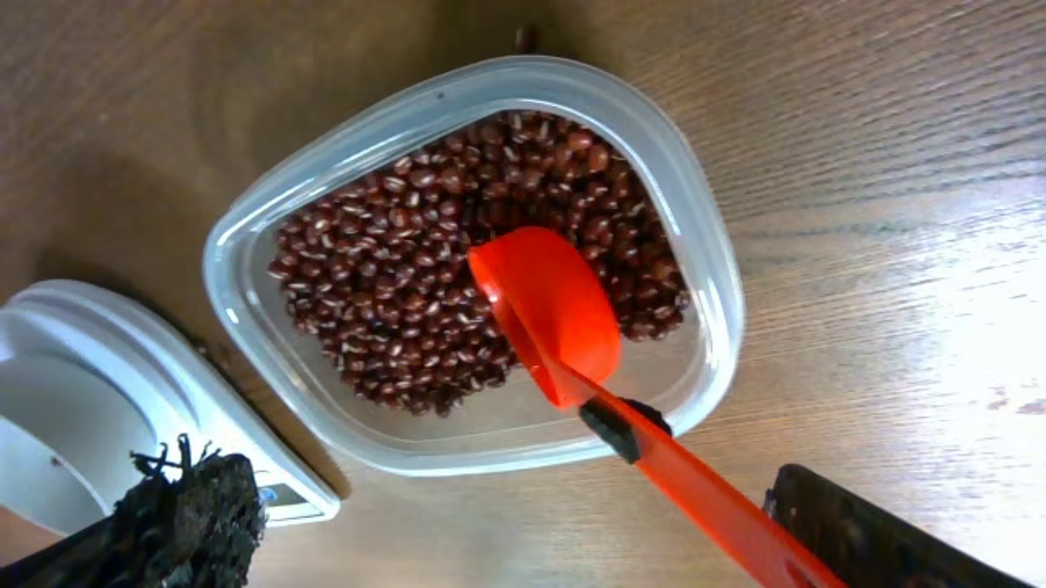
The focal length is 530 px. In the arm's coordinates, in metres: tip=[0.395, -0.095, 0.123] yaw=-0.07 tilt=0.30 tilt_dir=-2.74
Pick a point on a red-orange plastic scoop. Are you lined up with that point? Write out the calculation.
Red-orange plastic scoop: at (535, 278)
Spot straight below the gripper: (587, 279)
Gap right in the image ≈ -0.014 m
Gap up in the image ≈ 0.001 m
Image right, in the arm's axes = (cos(yaw), sin(yaw)) = (cos(-0.07), sin(-0.07)) = (0.998, -0.070)
Image up, in the arm's axes = (-sin(yaw), cos(yaw)) = (0.070, 0.998)
Move = gap right * image right + gap up * image up = -0.014 * (0.998, -0.070) + 0.001 * (0.070, 0.998) = (-0.014, 0.002) m
New position = tip + move = (0.395, -0.095) + (-0.014, 0.002) = (0.381, -0.093) m
Length of the move = sqrt((-0.014)^2 + 0.002^2) = 0.014 m
Lined up (within 0.02 m)? 0.014 < 0.02, so yes
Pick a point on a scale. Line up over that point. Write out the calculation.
Scale: at (71, 324)
Spot straight below the gripper: (587, 279)
Gap right in the image ≈ -0.277 m
Gap up in the image ≈ -0.086 m
Image right, in the arm's axes = (cos(yaw), sin(yaw)) = (cos(-0.07), sin(-0.07)) = (0.998, -0.070)
Image up, in the arm's axes = (-sin(yaw), cos(yaw)) = (0.070, 0.998)
Move = gap right * image right + gap up * image up = -0.277 * (0.998, -0.070) + (-0.086) * (0.070, 0.998) = (-0.282, -0.066) m
New position = tip + move = (0.395, -0.095) + (-0.282, -0.066) = (0.113, -0.161) m
Length of the move = sqrt((-0.282)^2 + (-0.066)^2) = 0.290 m
Lined up already (within 0.02 m)? 0.290 >= 0.02, so no
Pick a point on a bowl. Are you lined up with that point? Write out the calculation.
Bowl: at (507, 432)
Spot straight below the gripper: (587, 279)
Gap right in the image ≈ -0.022 m
Gap up in the image ≈ -0.060 m
Image right, in the arm's axes = (cos(yaw), sin(yaw)) = (cos(-0.07), sin(-0.07)) = (0.998, -0.070)
Image up, in the arm's axes = (-sin(yaw), cos(yaw)) = (0.070, 0.998)
Move = gap right * image right + gap up * image up = -0.022 * (0.998, -0.070) + (-0.060) * (0.070, 0.998) = (-0.026, -0.058) m
New position = tip + move = (0.395, -0.095) + (-0.026, -0.058) = (0.369, -0.153) m
Length of the move = sqrt((-0.026)^2 + (-0.058)^2) = 0.064 m
Lined up (within 0.02 m)? 0.064 >= 0.02, so no
